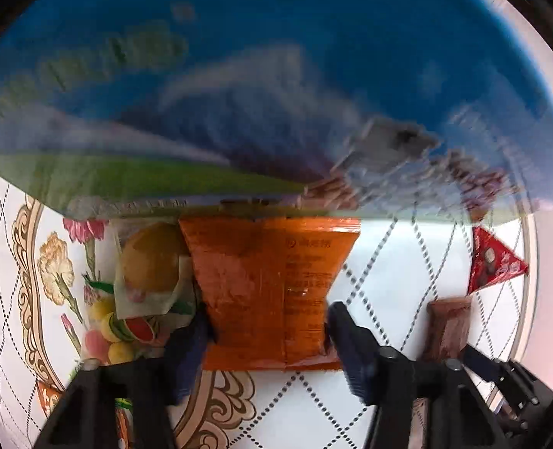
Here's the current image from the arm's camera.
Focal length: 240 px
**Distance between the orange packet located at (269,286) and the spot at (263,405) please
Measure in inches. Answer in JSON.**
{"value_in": 2.9}

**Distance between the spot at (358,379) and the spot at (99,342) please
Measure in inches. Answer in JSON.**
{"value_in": 5.2}

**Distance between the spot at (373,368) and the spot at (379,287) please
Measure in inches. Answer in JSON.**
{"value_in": 2.5}

